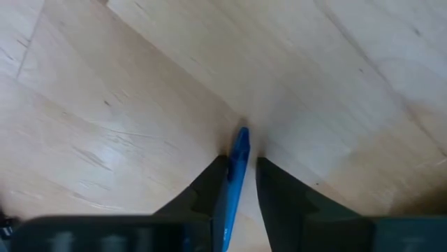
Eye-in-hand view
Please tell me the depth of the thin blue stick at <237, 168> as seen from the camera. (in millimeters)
96 mm.
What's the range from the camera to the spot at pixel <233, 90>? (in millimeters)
83 mm.
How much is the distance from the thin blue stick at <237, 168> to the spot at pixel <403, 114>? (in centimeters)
6.9 cm.
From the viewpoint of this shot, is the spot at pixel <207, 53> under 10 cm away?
Yes.
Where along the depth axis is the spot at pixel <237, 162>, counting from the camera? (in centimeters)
9.4 cm.
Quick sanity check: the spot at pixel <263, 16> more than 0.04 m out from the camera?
Yes.
